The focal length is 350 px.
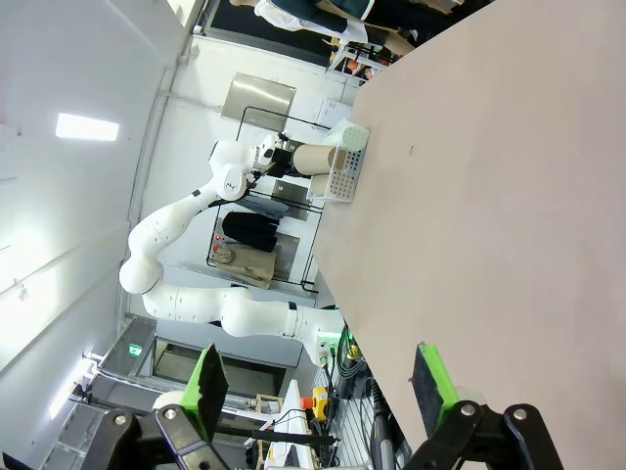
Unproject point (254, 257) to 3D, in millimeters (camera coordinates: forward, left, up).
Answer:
(4120, 702, -95)

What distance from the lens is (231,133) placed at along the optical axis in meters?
3.888

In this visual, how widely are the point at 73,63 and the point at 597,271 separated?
2.659 meters

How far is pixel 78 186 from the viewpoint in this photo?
7.757 ft

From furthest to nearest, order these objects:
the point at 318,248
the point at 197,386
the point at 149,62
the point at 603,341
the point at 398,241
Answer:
the point at 149,62 > the point at 318,248 > the point at 398,241 > the point at 603,341 > the point at 197,386

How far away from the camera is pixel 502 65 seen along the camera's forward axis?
0.360 meters

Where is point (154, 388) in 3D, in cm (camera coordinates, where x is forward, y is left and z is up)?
(350.5, 180.8, -156.6)

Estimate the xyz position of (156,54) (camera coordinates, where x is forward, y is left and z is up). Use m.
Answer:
(2.946, 1.584, 1.953)

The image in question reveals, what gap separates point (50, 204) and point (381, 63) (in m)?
2.867

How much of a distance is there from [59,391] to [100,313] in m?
1.052

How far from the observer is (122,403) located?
10.087 feet

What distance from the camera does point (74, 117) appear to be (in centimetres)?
199.8

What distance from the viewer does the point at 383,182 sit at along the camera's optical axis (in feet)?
2.279

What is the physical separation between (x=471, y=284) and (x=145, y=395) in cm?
385.1

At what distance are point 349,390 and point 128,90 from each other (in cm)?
310.6

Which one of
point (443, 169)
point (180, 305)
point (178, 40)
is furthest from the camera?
point (178, 40)

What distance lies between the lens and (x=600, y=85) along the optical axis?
0.211m

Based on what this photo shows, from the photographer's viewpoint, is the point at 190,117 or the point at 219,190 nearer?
the point at 219,190

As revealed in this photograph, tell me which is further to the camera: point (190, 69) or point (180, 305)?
point (190, 69)

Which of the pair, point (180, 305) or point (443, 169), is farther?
point (180, 305)

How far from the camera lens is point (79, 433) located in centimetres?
255.7

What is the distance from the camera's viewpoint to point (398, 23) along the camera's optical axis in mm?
1720

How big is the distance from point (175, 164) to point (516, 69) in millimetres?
4063
